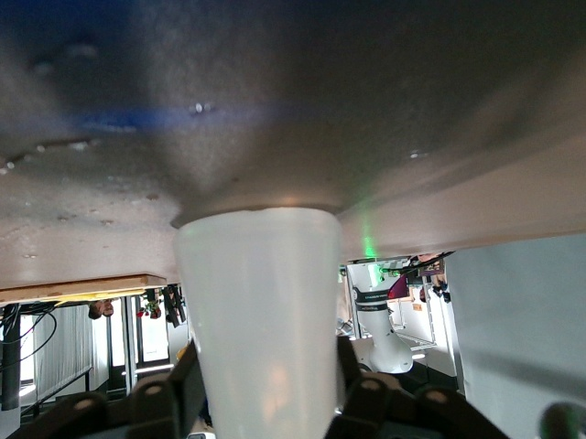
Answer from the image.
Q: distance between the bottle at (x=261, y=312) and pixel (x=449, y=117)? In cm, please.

7.9 centimeters

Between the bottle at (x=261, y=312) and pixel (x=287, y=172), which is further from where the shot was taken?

the bottle at (x=261, y=312)

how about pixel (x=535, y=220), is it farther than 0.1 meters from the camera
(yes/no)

yes

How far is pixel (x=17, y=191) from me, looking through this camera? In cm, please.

7.5 centimeters

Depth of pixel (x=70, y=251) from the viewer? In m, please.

0.168 meters

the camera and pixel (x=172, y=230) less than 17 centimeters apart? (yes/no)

yes

